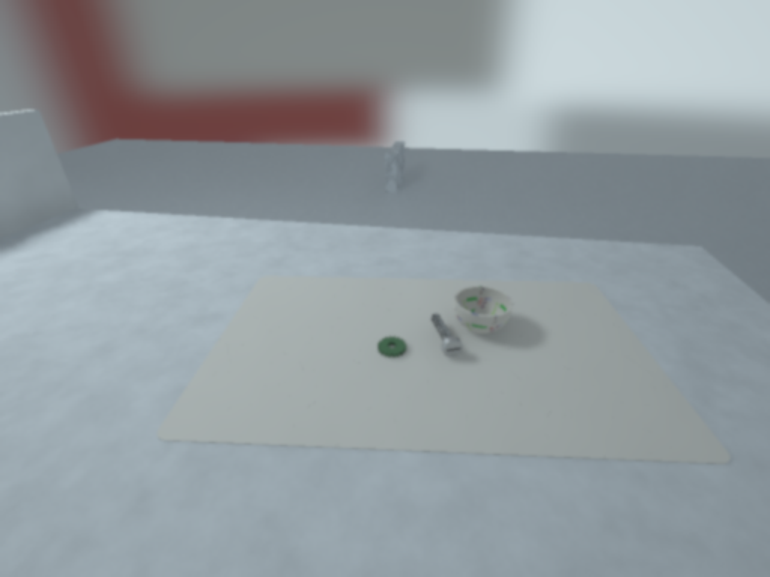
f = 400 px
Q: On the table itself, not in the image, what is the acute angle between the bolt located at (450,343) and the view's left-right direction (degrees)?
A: 78 degrees
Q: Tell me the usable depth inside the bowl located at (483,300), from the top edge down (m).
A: 0.042m
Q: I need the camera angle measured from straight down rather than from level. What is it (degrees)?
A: 60 degrees
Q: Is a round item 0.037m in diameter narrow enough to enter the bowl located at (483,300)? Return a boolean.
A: true
